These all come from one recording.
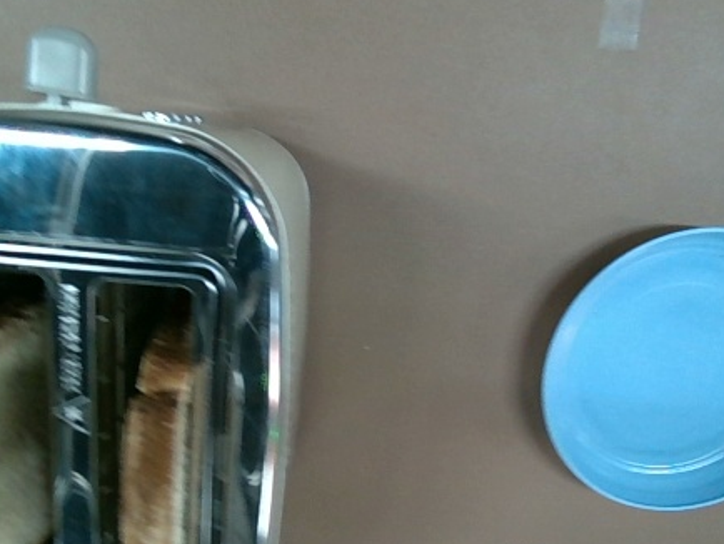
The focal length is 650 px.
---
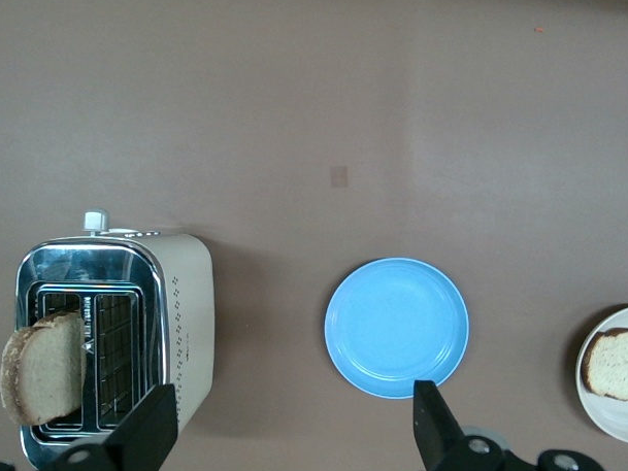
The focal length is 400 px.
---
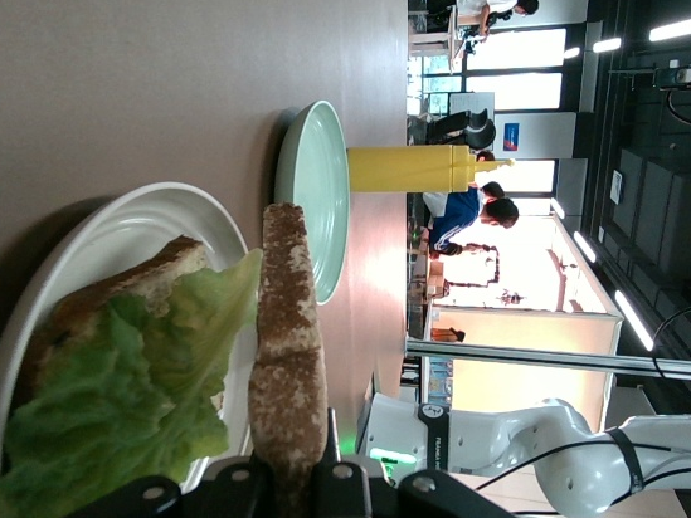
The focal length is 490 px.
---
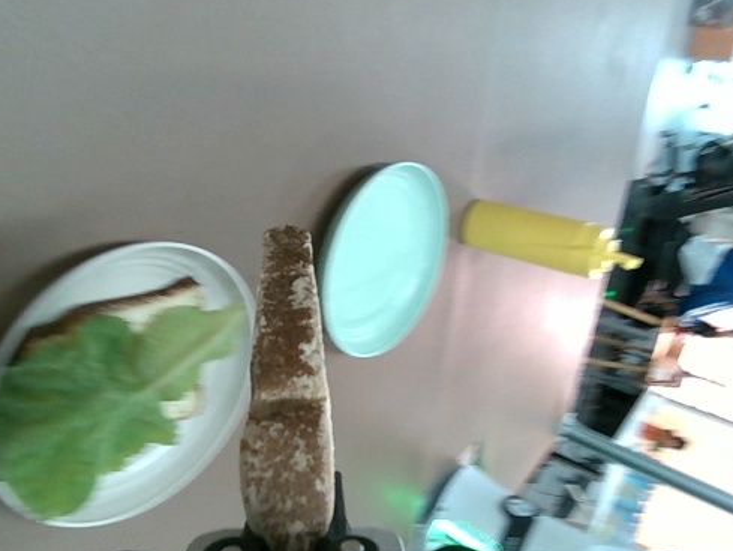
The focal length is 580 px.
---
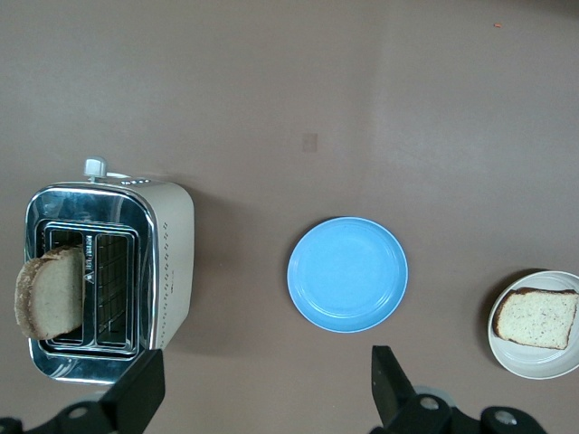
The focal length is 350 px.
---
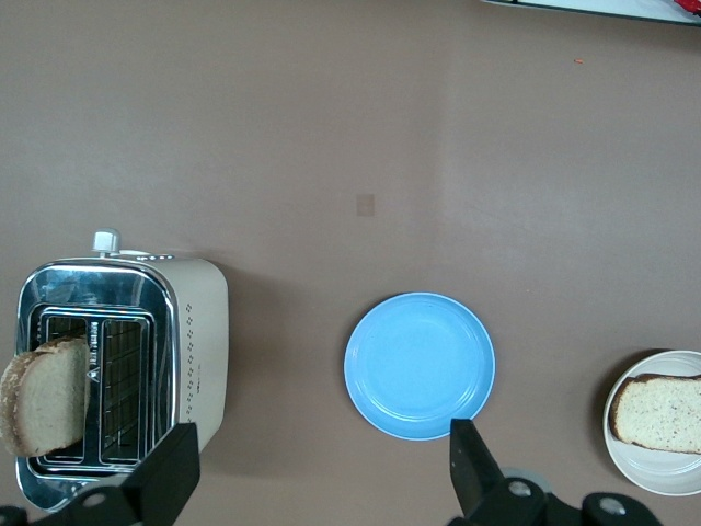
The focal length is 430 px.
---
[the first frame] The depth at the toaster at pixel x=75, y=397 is 239mm.
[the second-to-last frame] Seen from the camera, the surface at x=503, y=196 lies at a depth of 582mm.
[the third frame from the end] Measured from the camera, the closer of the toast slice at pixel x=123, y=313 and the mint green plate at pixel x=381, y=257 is the toast slice.
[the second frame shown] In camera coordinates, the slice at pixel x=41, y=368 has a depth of 380mm.
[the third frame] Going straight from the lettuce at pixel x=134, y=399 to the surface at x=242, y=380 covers 152mm.
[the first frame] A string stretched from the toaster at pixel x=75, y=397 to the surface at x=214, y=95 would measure 216mm.
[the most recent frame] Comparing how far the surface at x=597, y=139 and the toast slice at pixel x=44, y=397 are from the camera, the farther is the surface at x=597, y=139.
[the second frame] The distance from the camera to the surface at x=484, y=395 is 570mm.
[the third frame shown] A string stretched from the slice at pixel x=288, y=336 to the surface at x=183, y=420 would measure 116mm.
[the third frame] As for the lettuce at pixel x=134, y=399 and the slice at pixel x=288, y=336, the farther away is the lettuce.
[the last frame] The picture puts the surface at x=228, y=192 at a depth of 570mm.
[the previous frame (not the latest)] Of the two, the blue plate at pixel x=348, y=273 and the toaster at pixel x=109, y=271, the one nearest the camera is the toaster.
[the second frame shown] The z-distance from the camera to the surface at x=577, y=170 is 549mm.
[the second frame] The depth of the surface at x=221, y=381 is 587mm.
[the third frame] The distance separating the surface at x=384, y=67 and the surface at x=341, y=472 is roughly 978mm.
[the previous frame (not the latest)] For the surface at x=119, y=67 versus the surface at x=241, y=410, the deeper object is the surface at x=241, y=410.
